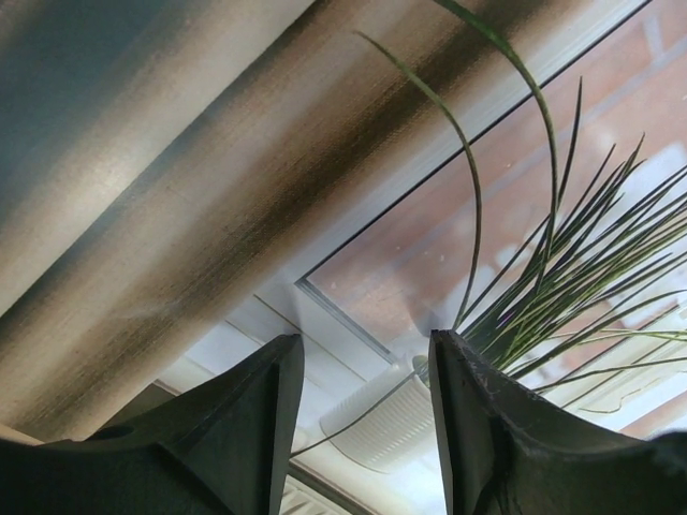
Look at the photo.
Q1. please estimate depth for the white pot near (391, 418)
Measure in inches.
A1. 6.8 in

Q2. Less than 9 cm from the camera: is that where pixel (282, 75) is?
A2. No

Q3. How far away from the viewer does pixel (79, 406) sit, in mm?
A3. 163 mm

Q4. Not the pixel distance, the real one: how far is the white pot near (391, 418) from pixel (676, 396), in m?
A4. 0.118 m

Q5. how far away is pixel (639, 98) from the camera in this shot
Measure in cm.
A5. 11.6 cm

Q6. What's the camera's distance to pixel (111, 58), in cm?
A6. 11.2 cm

